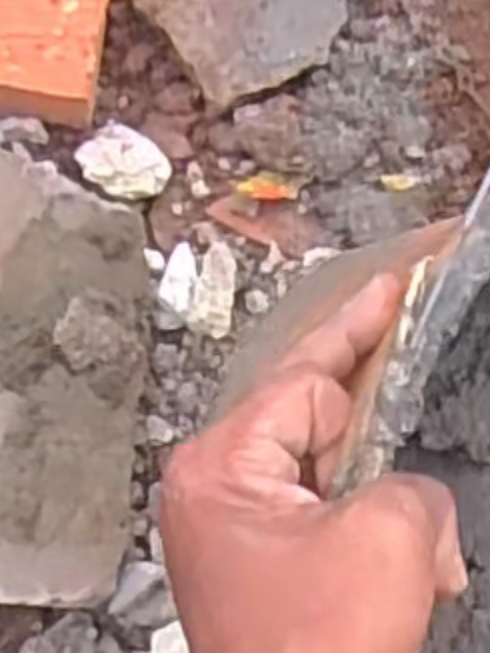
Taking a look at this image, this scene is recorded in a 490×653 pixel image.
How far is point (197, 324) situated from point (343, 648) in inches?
13.26

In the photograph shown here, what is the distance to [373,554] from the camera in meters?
0.29

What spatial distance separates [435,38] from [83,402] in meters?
0.27

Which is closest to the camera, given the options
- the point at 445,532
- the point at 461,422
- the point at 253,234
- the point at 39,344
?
the point at 445,532

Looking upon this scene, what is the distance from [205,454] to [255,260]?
0.32 metres

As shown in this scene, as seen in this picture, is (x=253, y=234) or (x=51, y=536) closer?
(x=51, y=536)

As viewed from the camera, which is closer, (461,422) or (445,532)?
(445,532)

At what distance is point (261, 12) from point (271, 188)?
96mm

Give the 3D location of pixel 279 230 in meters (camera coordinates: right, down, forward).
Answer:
(0.018, -0.050, 0.629)

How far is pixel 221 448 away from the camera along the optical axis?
0.32m

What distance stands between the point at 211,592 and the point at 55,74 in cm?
39.3

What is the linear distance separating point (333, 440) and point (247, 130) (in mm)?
337

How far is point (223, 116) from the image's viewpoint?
64.6 cm

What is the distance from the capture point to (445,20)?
0.63 meters

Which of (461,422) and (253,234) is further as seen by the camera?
(253,234)

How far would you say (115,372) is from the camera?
572 mm

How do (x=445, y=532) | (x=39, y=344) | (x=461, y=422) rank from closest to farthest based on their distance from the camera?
(x=445, y=532)
(x=461, y=422)
(x=39, y=344)

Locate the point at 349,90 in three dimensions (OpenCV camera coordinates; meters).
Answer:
(0.056, -0.126, 0.644)

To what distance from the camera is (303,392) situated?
0.32 meters

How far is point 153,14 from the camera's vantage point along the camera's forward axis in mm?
648

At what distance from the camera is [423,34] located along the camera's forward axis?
0.64 m

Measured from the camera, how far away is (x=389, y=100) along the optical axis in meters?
0.63

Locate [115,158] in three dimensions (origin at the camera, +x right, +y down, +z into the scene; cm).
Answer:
(-7.0, -8.9, 64.2)
